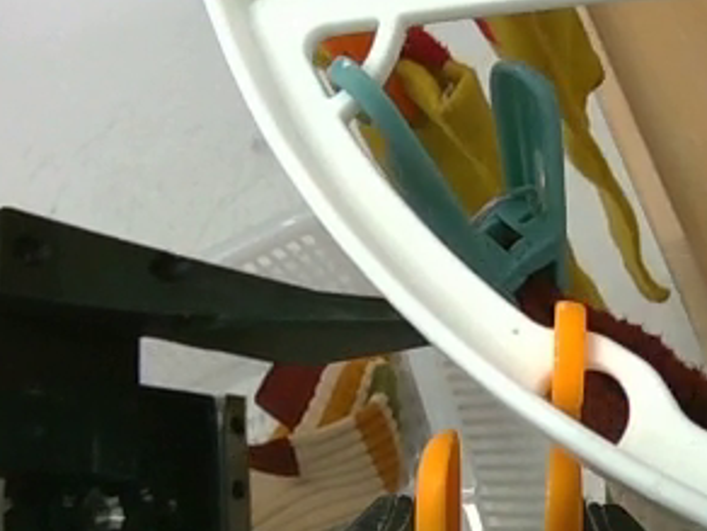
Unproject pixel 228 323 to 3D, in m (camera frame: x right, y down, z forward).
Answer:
(-0.031, 0.015, 0.249)

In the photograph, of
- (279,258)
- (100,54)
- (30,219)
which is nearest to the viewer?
(30,219)

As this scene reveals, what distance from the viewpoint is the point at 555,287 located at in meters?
0.154

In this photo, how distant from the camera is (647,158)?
0.550 meters

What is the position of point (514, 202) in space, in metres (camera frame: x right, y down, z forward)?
(0.026, -0.010, 0.154)

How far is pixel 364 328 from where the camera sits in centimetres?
25.7

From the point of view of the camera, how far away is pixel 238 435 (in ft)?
0.978

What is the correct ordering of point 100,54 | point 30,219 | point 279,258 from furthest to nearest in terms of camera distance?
point 100,54 → point 279,258 → point 30,219

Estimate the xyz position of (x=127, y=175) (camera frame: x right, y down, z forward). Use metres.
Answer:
(-0.176, -0.068, 0.808)

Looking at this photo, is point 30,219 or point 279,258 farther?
point 279,258

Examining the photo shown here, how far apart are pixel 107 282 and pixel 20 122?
692mm

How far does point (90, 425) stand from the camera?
0.250m

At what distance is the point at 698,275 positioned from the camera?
510 mm

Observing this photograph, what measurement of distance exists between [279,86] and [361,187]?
2.1cm

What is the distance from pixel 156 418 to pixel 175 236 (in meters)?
0.492

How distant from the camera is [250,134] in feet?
2.510

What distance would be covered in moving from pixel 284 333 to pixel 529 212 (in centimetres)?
11.5

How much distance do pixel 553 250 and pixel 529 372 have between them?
0.166 ft

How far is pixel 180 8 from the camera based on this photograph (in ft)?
2.786

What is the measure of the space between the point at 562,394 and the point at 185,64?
757 millimetres

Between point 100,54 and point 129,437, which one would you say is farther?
point 100,54

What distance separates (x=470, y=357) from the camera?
10.7cm
